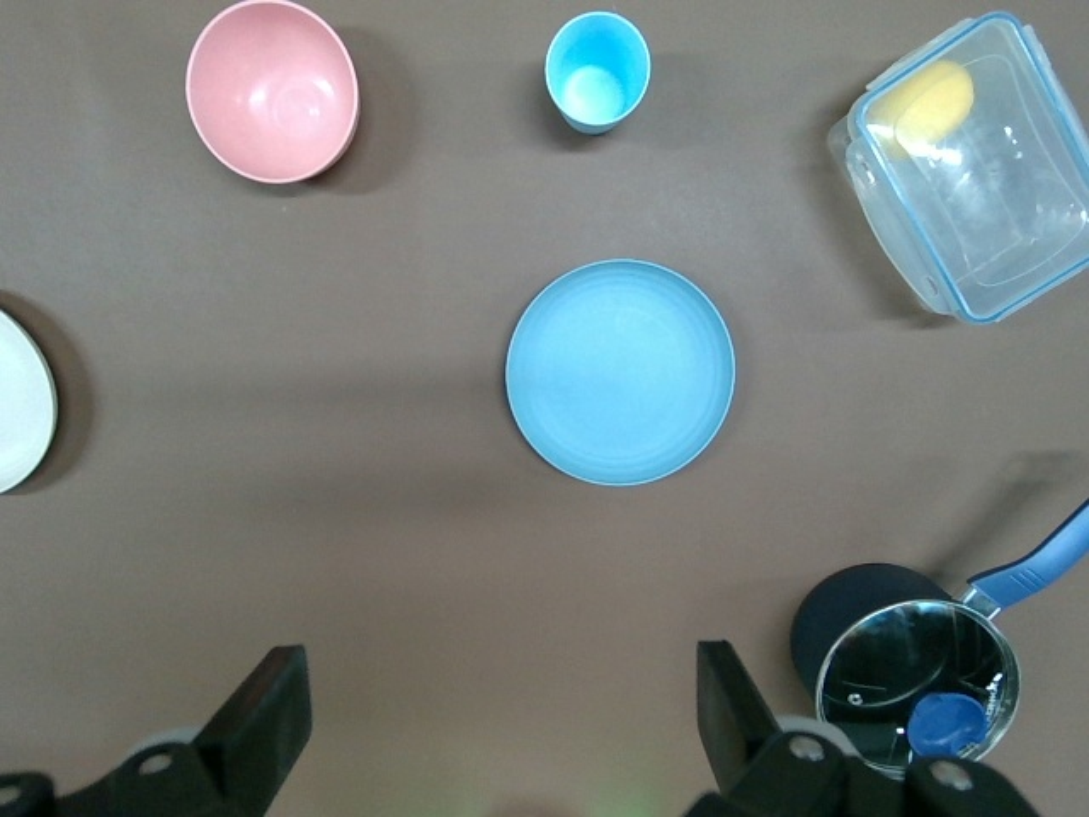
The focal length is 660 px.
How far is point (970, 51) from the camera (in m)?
0.486
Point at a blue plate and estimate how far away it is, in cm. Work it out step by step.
Position in the image: (620, 371)
Opposite edges: (506, 372), (735, 372)
Size in the image = 735 - 506 = 229 px
True size ≈ 20.2 cm
Distance = focal length · true size / size in the image = 660 · 20.2 / 229 = 58.2 cm
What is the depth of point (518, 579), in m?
0.630
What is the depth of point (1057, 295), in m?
0.568
